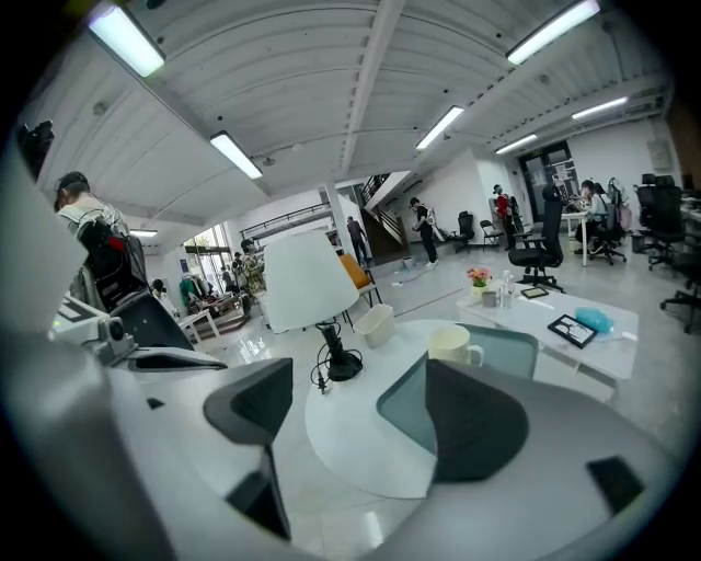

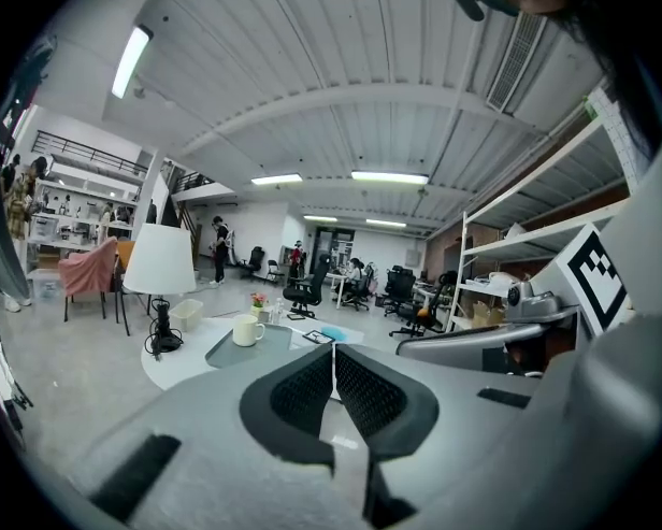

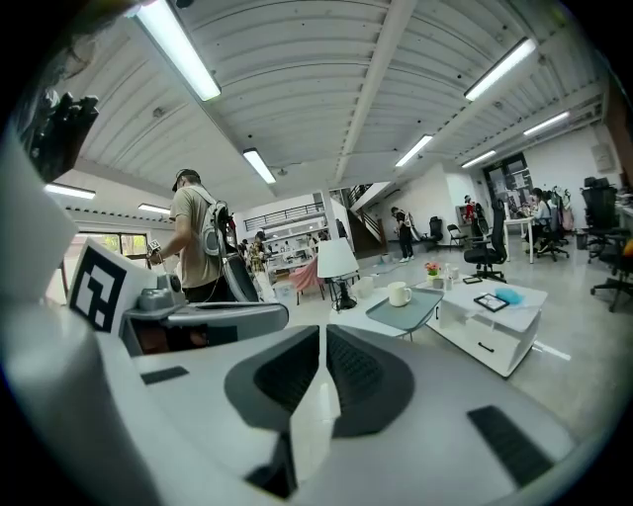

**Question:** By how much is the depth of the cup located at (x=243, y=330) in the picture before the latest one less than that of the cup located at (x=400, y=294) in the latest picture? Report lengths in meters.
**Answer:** 0.11 metres

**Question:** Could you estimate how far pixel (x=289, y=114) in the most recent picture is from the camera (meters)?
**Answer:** Roughly 1.61 metres

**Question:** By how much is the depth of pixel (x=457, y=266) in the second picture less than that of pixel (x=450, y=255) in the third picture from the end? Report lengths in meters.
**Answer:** 1.69 metres

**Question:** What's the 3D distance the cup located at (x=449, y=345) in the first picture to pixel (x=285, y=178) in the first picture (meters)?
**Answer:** Roughly 4.06 metres

